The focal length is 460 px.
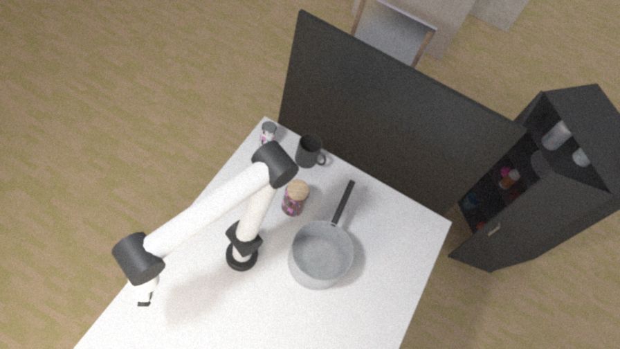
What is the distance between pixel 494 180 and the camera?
97.20 inches

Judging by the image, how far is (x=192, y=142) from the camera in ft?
8.872

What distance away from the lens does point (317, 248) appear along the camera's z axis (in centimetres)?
155.9

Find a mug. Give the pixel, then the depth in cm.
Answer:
[311, 146], 173.0 cm

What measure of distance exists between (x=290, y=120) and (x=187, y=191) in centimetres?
85.1

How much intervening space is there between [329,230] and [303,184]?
7.05 inches

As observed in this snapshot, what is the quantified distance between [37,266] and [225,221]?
1.246m

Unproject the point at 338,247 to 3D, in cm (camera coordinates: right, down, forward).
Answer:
(9.6, 25.0, 157.4)

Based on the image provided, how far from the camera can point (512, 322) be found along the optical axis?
2489 mm

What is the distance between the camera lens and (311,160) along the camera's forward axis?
1.674m

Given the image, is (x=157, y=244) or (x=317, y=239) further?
(x=317, y=239)

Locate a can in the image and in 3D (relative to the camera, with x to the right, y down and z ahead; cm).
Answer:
[267,132], at (-14.9, -14.7, 160.8)

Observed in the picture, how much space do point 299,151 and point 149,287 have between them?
2.494 ft

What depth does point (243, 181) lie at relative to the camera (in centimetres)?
103.7

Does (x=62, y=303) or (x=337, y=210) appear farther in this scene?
(x=62, y=303)

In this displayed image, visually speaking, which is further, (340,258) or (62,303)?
(62,303)

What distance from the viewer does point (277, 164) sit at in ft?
3.434

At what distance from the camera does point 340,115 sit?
6.044 feet

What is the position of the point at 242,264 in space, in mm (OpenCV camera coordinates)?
(-214, 284, 1455)

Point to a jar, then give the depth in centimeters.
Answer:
[295,197], 149.1 centimeters

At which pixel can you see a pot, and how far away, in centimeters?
[322,251], 155.8 centimeters
